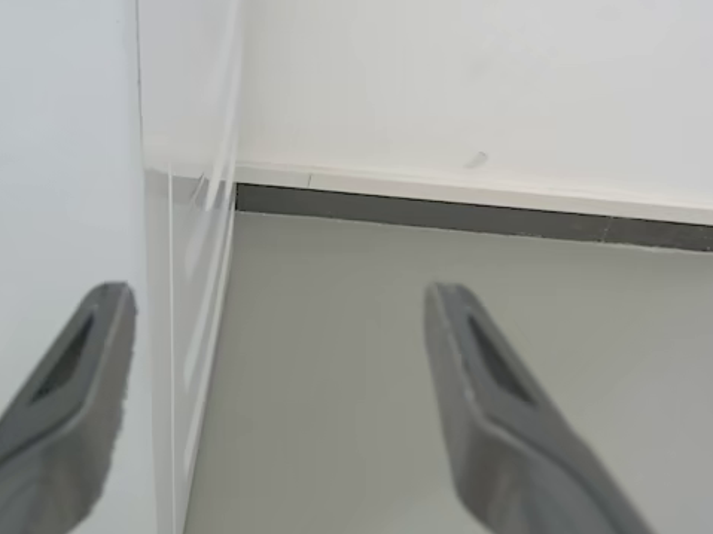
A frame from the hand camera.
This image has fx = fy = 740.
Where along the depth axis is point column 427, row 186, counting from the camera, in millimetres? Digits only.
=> 969
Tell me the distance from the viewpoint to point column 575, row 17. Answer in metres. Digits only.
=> 0.853
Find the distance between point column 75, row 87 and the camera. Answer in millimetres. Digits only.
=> 252
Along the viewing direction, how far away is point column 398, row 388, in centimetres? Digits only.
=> 77.3
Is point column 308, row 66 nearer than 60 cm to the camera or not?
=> no
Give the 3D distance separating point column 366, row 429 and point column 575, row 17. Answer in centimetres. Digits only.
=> 51.4
